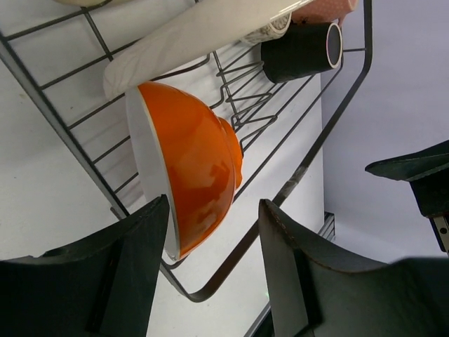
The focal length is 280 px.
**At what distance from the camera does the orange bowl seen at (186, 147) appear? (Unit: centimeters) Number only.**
13.8

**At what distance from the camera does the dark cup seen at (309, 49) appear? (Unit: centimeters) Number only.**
30.5

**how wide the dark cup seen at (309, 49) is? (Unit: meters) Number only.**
0.059

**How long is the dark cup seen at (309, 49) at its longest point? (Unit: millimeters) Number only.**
95

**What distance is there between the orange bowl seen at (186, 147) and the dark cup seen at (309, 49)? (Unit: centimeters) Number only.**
23.8

